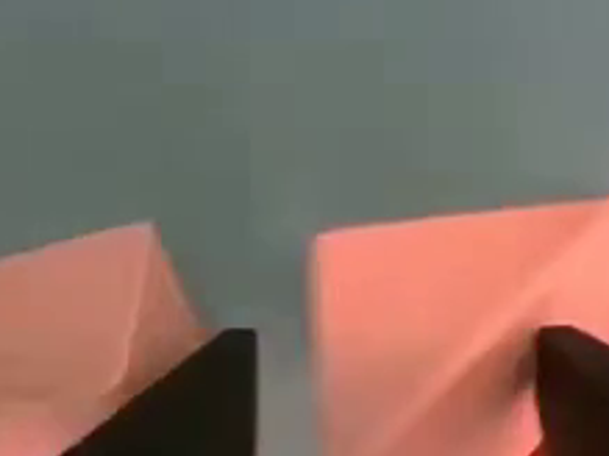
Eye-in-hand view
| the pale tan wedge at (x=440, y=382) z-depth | 0.11 meters |
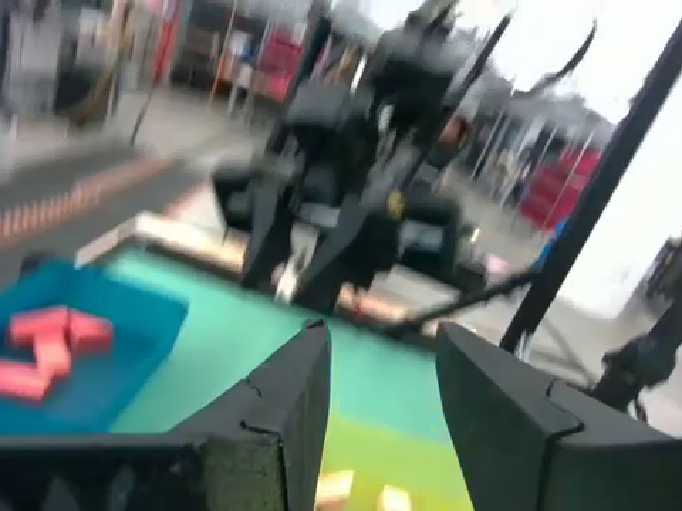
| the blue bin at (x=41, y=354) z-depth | 0.45 meters |
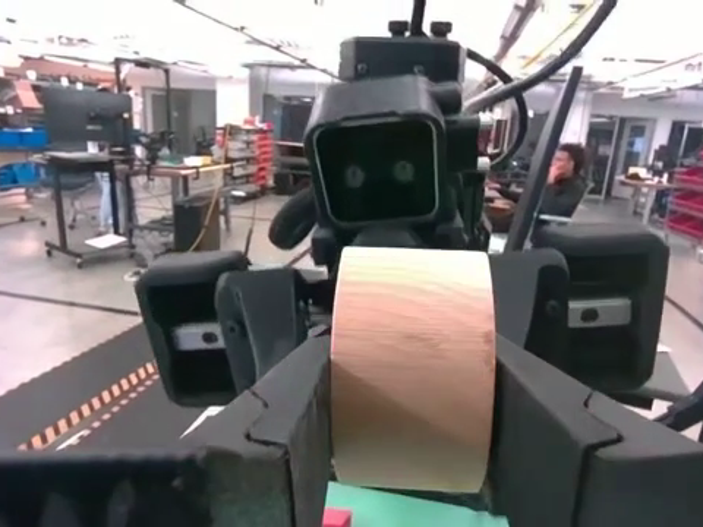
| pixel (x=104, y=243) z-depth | 4.17 meters |
